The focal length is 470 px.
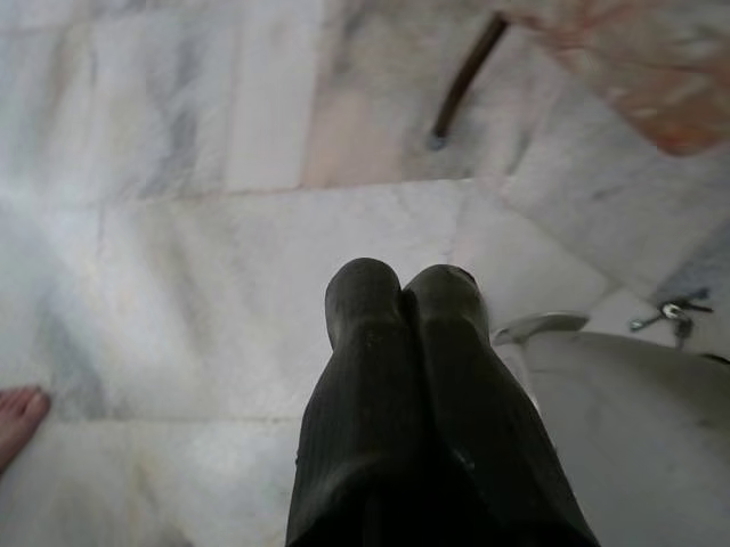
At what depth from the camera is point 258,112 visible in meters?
0.65

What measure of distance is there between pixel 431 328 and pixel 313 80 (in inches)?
25.44

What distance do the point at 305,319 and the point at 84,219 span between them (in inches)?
14.69

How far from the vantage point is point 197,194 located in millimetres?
657

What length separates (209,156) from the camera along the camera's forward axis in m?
0.66

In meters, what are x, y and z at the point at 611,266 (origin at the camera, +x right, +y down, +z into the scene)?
(0.322, -0.013, 0.596)

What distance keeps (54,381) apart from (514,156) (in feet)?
2.46

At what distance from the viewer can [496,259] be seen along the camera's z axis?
23.96 inches

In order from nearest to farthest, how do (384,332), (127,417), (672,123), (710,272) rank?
(384,332), (672,123), (710,272), (127,417)

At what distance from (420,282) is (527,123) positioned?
1.945 ft

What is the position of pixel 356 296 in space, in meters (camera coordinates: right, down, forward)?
(-0.002, 0.004, 0.081)

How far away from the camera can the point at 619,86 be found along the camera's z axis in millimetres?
342

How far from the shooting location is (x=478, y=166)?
2.015ft

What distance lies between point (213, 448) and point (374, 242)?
373 mm

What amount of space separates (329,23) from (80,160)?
1.400ft

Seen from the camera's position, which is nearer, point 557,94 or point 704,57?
point 704,57

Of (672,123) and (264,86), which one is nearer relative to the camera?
(672,123)

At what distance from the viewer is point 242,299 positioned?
643mm

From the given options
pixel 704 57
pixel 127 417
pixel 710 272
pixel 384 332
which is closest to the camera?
pixel 384 332

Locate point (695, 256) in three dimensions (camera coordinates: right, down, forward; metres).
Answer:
(0.426, -0.025, 0.587)

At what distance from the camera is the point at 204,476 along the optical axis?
65.1 centimetres

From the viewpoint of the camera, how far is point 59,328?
682 mm

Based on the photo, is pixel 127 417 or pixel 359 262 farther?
pixel 127 417
